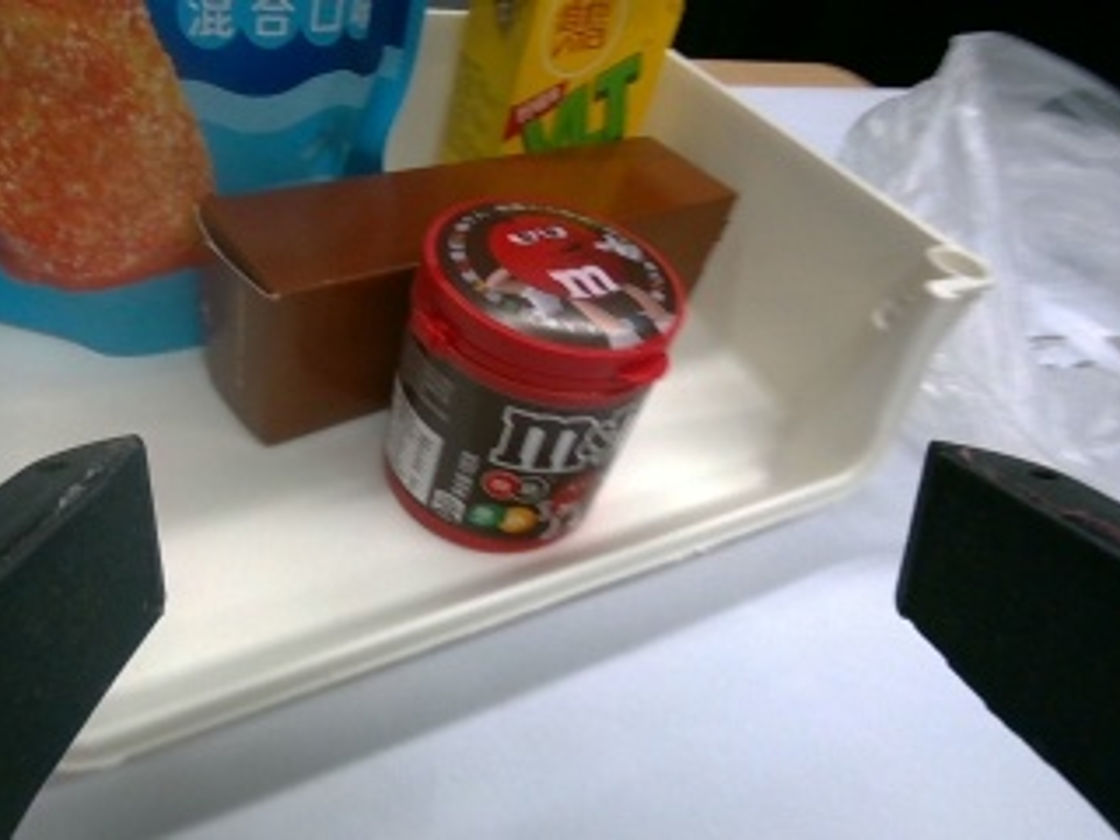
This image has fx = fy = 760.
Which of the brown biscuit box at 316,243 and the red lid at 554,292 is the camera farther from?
brown biscuit box
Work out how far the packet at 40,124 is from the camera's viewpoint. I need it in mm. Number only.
182
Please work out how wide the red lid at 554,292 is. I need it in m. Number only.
0.061
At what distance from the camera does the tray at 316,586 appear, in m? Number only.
0.192
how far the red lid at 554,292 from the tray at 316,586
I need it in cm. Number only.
9.3
